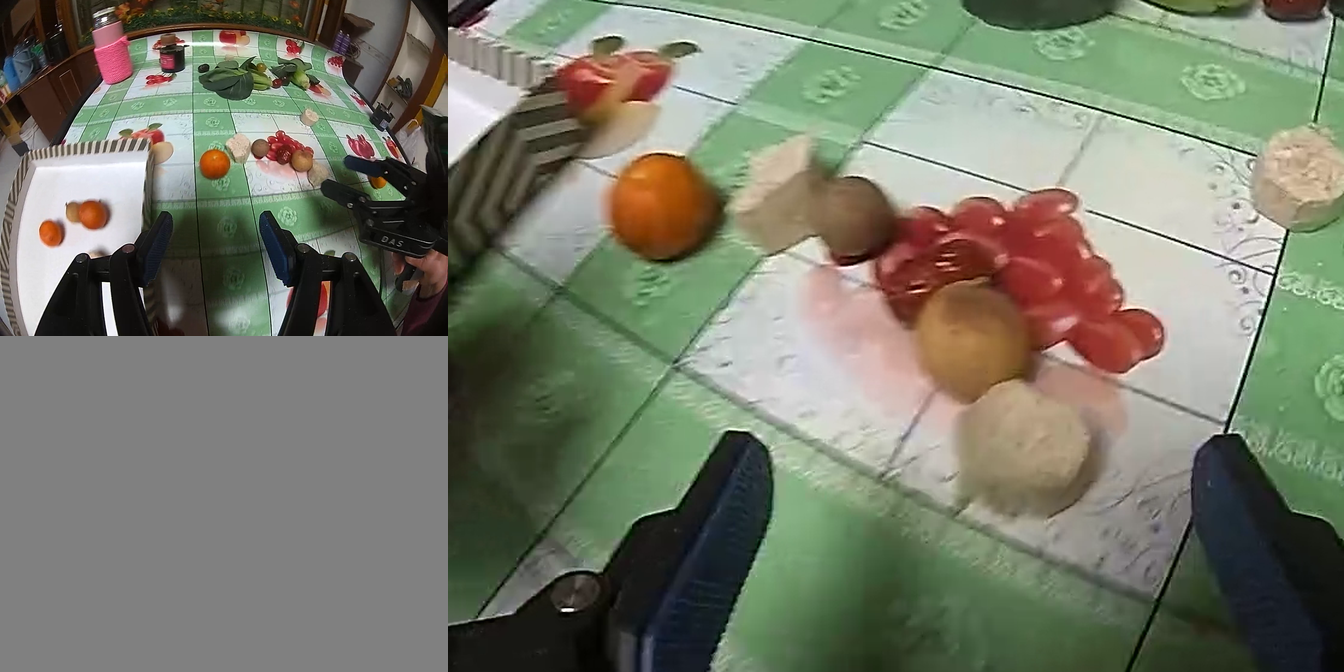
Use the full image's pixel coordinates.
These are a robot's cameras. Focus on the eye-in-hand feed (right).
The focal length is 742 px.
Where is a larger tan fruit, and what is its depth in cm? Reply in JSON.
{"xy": [973, 339], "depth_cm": 16.3}
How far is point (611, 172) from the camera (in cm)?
24.7
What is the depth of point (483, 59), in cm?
25.5
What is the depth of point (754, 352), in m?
0.19
